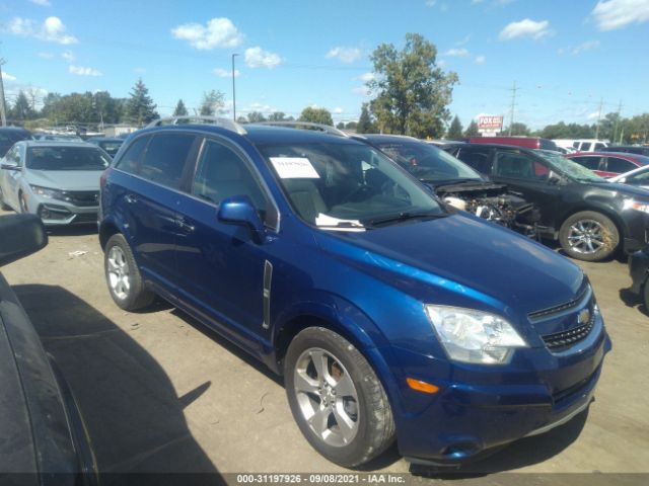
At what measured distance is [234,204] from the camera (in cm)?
296

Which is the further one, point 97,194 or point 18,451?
point 97,194

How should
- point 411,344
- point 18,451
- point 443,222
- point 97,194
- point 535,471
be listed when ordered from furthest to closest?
point 97,194, point 443,222, point 535,471, point 411,344, point 18,451

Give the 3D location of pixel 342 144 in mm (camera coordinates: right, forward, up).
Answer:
(148, 4039, 822)

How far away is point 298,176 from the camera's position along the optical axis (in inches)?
130

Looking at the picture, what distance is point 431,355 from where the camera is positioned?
2.24 metres

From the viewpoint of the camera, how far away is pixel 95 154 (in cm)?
999

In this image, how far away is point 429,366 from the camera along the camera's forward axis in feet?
7.34

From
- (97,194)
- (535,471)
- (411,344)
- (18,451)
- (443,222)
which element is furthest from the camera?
(97,194)

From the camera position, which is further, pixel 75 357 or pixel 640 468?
pixel 75 357

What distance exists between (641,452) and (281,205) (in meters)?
2.67

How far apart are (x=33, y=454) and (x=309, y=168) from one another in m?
2.50

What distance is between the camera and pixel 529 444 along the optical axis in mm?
2949

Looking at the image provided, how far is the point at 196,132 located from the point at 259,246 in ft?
4.93

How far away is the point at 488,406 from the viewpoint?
223 cm

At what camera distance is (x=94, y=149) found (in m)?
10.1

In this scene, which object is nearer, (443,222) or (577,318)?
(577,318)

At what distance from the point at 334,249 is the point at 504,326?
3.17ft

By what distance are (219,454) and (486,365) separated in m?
1.64

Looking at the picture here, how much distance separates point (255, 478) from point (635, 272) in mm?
4539

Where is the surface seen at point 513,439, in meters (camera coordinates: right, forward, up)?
(0.92, 2.36, -0.96)

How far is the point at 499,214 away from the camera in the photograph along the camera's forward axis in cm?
631

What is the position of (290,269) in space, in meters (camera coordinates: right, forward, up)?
(-0.20, 2.85, -0.16)
